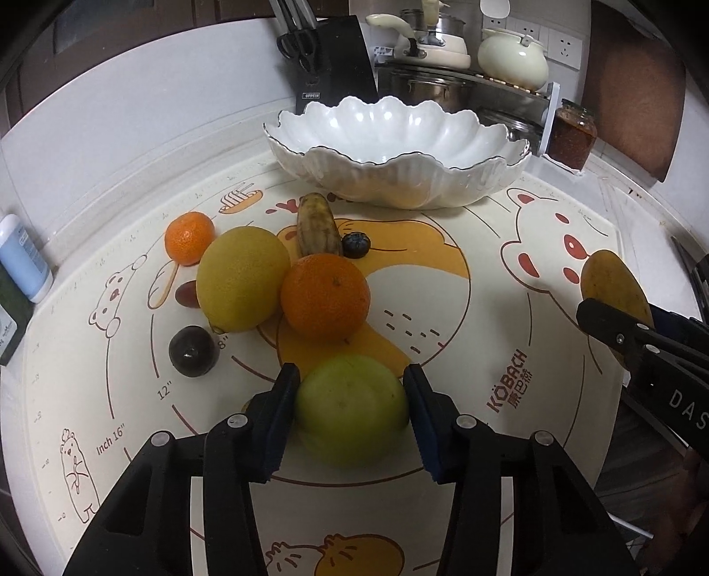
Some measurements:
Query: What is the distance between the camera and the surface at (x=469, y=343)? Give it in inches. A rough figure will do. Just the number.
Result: 6
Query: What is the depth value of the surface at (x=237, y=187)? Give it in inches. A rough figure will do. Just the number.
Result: 11
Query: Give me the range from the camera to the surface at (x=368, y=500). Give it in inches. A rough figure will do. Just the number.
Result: 4
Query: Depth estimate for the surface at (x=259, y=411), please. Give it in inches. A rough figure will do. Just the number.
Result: 3
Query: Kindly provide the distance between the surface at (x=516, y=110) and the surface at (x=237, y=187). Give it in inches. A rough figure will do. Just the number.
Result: 26
